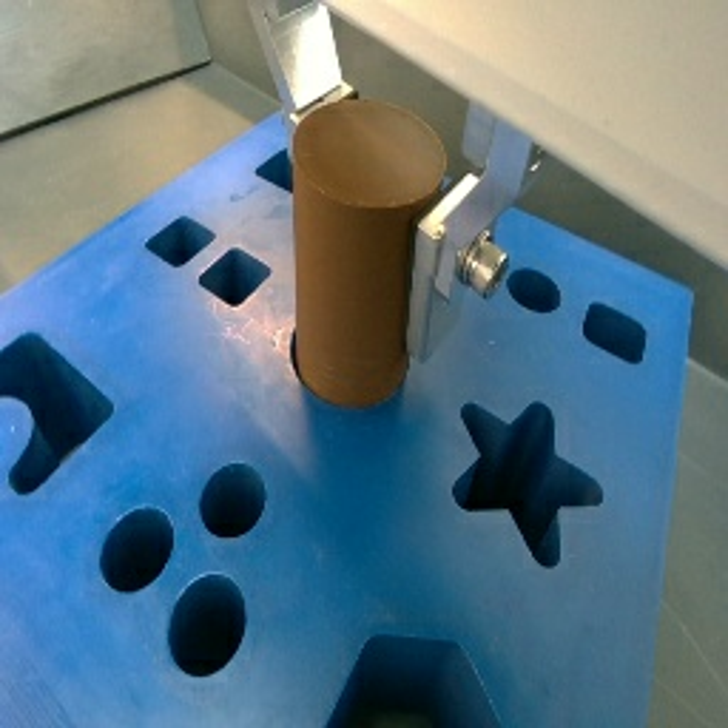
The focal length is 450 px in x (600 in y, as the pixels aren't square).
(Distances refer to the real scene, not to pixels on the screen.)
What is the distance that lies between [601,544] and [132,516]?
0.440ft

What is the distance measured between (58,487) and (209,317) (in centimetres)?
6.5

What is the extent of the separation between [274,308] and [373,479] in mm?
68

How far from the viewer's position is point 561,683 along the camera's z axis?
0.106 metres

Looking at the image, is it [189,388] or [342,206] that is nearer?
[342,206]

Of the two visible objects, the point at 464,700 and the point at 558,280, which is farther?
the point at 558,280

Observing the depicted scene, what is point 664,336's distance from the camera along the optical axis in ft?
0.578

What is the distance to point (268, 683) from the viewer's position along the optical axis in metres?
0.103

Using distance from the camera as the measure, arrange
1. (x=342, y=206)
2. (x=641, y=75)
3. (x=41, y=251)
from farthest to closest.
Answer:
(x=41, y=251), (x=342, y=206), (x=641, y=75)

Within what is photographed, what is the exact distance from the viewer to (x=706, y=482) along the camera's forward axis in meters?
0.202

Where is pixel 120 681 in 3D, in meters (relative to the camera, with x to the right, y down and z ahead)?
(-0.054, 0.055, 0.102)

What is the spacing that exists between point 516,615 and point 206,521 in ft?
0.287

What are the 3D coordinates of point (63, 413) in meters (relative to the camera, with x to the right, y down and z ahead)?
(-0.120, 0.016, 0.181)

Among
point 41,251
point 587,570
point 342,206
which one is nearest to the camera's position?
point 342,206

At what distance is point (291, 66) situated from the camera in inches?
4.93

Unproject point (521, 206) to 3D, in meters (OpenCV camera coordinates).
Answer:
(0.107, -0.076, 0.286)

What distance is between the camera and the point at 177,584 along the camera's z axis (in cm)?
11.4

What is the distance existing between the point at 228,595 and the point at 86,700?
35 mm

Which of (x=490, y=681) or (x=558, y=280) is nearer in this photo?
(x=490, y=681)

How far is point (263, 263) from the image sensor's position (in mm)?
188

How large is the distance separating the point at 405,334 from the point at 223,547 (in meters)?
0.069

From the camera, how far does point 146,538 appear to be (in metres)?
0.130

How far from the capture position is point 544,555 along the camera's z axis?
0.443 feet
